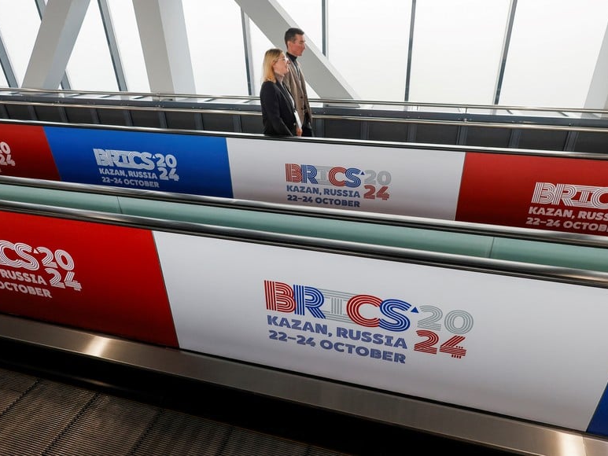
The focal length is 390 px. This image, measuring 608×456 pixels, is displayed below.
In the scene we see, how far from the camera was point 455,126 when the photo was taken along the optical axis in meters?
5.66

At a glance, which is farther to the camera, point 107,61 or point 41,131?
point 107,61

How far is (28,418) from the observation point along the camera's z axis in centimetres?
223

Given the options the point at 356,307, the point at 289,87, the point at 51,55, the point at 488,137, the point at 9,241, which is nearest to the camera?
the point at 356,307

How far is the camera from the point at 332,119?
20.0 feet

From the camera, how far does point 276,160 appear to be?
3.77 m

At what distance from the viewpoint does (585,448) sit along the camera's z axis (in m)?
1.81

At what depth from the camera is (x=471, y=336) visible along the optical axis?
1.74 meters

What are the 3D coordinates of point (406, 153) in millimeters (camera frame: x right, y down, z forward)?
(895, -650, 3439)

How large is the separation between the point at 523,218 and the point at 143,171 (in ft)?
12.3

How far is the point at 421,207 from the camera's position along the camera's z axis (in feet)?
11.7

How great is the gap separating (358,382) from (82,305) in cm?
174

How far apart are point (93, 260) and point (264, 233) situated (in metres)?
1.07

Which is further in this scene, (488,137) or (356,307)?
(488,137)

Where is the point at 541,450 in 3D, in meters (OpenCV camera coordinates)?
(1.11, 1.05, 1.84)

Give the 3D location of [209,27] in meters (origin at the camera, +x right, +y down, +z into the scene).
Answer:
(-2.13, -4.54, 8.92)

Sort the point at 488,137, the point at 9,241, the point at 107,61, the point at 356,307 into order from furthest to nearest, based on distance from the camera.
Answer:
the point at 107,61, the point at 488,137, the point at 9,241, the point at 356,307

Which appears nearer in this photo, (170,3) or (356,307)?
(356,307)

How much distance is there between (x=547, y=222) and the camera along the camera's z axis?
10.9 feet

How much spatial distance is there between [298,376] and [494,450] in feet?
3.38

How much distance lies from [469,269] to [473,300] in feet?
0.53

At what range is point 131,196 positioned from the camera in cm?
225

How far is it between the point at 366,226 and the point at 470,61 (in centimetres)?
753
